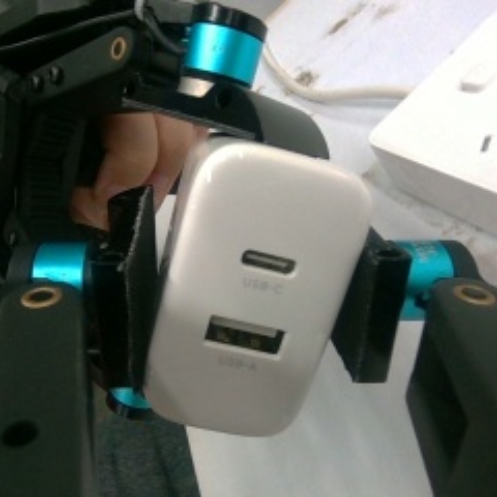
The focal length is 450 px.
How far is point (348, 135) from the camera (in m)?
0.263
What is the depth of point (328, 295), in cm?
8.4
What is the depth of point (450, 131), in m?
0.170
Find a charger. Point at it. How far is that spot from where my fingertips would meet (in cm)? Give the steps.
Where the fingertips would meet: at (231, 274), depth: about 11.2 cm
Charger: at (272, 216), depth: about 8.0 cm
Forward = object depth - fingertip depth = 8.0 - 11.2 = -3.2 cm
Right of the fingertips: about 0.5 cm
Down from the fingertips: about -1.2 cm
Distance = sqrt(forward^2 + right^2 + down^2) = sqrt((-3.2)^2 + 0.5^2 + (-1.2)^2) = 3.5 cm
